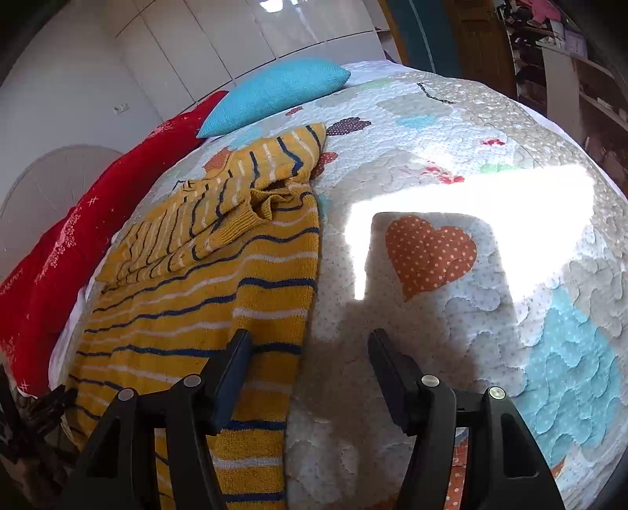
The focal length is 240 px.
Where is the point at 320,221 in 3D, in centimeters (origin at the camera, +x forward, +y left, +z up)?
(19.2, -0.8, 4.0)

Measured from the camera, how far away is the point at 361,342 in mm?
121

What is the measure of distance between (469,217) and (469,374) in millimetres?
104

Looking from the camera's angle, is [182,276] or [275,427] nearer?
[275,427]

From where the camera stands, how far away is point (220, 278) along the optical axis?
0.184 meters

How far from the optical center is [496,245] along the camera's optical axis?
4.55 inches

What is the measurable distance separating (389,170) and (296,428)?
213 mm

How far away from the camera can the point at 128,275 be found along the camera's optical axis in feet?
0.920

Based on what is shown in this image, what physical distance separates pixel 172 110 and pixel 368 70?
2.084 m

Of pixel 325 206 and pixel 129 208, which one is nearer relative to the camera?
pixel 325 206

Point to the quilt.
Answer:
(451, 188)

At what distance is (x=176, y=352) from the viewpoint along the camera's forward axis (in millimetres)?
151

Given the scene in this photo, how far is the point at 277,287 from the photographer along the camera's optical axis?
0.487ft

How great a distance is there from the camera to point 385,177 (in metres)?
0.195

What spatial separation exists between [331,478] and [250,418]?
5.3cm

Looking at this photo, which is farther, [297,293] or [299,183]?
[299,183]

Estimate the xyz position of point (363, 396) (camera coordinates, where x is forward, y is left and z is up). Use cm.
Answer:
(10.4, -2.6, -6.0)

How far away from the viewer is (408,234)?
0.149m
